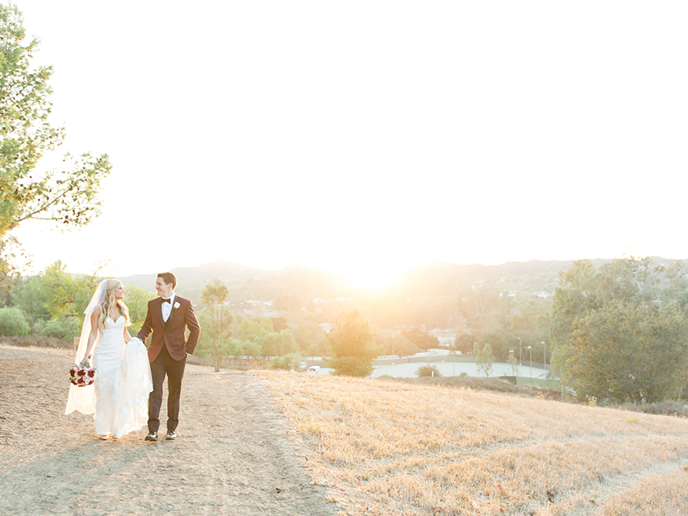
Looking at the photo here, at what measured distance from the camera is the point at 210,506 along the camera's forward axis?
4.96 m

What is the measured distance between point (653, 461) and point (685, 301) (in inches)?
2348

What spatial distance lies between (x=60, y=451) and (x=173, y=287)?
2.61m

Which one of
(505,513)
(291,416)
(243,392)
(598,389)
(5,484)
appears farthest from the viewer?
(598,389)

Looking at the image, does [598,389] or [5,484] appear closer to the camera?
[5,484]

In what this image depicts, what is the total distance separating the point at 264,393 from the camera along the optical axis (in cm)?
1210

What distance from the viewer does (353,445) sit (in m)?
7.94

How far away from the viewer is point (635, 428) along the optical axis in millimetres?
15281

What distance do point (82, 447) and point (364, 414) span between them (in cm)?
577

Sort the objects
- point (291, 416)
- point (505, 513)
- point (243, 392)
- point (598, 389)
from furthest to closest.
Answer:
point (598, 389)
point (243, 392)
point (291, 416)
point (505, 513)

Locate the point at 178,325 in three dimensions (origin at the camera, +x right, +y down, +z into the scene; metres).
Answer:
(-2.50, 1.02, 7.14)

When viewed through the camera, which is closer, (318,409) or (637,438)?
(318,409)

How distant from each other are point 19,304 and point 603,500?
191 ft

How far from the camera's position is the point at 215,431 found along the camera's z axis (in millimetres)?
8023

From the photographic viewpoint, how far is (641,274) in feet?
190

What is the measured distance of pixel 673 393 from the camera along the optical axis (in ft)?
120

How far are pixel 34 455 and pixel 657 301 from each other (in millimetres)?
60772

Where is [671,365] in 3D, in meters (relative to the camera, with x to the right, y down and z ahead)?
(24.53, 8.06, 35.85)

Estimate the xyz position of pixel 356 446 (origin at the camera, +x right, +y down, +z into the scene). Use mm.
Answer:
(199, 3157, 7960)

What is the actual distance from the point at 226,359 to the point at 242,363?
14.6ft

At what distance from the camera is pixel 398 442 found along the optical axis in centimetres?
860

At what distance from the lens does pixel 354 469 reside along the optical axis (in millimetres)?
6768

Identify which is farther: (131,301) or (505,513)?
(131,301)
